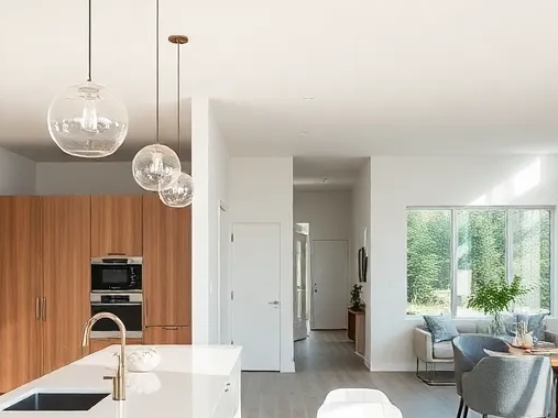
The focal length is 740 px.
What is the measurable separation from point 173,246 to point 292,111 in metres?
1.88

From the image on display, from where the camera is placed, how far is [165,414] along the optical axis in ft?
8.54

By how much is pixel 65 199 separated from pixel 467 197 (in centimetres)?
519

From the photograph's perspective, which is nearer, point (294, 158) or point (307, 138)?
point (307, 138)

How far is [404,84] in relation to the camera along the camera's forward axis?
5.96m

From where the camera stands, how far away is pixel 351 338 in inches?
542

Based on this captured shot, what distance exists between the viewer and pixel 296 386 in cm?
847

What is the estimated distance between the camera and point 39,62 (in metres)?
5.08

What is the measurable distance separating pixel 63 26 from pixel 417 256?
6.61 metres

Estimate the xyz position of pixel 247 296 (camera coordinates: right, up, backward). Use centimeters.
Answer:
(-43, -116, -961)

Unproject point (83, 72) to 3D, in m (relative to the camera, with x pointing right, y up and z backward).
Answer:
(-1.42, 0.97, -5.38)

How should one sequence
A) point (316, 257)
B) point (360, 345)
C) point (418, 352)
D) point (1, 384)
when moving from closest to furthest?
point (1, 384) < point (418, 352) < point (360, 345) < point (316, 257)

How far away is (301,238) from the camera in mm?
14512

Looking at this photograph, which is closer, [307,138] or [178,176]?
[178,176]

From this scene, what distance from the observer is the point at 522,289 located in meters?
9.50

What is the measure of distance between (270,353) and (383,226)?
225 centimetres

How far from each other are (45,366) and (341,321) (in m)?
9.08

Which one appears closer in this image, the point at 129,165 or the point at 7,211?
the point at 7,211

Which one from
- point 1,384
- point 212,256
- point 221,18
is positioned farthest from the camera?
point 1,384

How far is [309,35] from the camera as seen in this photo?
184 inches

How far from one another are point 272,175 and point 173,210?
95.1 inches

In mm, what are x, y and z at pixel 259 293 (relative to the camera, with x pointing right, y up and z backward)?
(-268, -1117, -9624)

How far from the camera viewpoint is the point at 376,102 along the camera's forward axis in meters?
6.63
